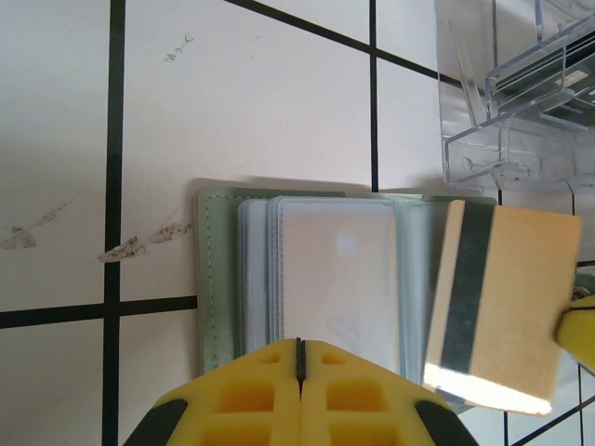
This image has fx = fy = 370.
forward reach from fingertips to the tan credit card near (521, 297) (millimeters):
53
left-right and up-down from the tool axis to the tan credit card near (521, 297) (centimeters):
right by 9.1 and down by 2.1
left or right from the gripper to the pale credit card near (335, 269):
right
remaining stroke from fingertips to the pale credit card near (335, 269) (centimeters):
4.0
